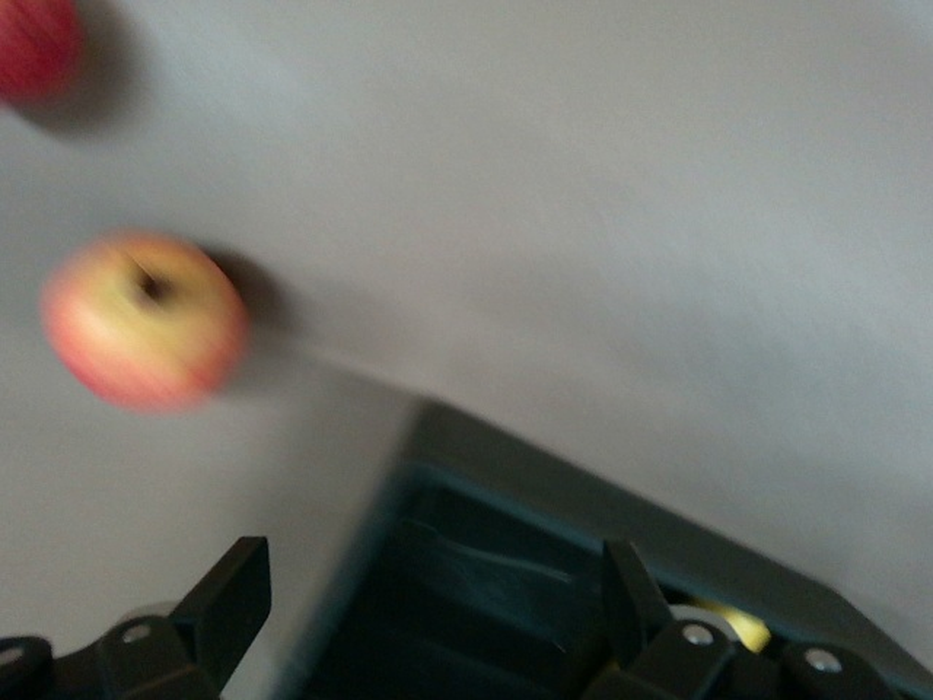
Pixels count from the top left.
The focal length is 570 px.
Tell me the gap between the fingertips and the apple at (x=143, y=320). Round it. Roughly 15 centimetres.
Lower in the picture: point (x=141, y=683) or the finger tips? Point (x=141, y=683).
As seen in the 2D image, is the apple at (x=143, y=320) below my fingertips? No.
